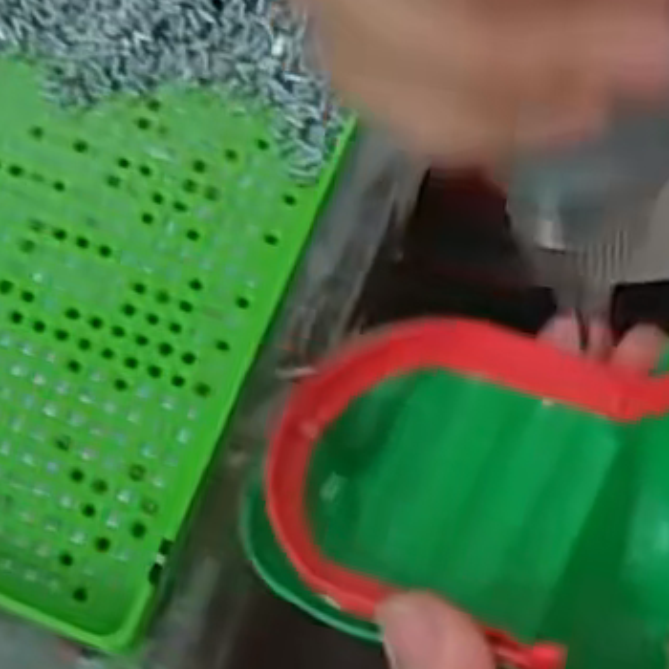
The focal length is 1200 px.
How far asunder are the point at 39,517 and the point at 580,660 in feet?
0.45

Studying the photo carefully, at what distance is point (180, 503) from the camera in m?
0.31

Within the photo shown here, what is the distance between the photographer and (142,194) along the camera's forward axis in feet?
1.12

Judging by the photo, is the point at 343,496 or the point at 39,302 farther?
the point at 39,302

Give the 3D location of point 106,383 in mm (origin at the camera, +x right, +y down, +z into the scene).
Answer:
(-61, 13, 318)

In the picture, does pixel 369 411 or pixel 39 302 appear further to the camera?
pixel 39 302

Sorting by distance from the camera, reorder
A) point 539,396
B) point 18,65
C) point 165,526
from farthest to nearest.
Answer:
point 18,65 → point 165,526 → point 539,396

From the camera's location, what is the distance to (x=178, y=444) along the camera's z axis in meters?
0.31

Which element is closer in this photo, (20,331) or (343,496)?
(343,496)

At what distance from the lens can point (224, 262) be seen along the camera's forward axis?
33.4 cm

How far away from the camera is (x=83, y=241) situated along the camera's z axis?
33.6 cm

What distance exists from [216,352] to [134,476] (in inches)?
1.61

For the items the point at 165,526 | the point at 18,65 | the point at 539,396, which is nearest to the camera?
the point at 539,396

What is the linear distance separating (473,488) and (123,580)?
9.3cm

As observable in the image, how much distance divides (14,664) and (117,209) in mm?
129

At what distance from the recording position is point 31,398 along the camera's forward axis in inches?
12.39

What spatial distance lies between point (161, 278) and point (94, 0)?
0.09m

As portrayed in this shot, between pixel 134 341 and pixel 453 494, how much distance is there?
0.340ft

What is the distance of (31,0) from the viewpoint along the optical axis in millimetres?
358

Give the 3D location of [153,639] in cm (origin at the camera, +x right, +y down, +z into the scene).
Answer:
(-4.6, 7.8, 30.2)

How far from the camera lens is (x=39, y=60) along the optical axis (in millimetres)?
358

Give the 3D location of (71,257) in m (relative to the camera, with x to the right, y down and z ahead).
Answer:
(-0.074, -0.022, 0.333)

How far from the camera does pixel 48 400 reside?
0.31 meters
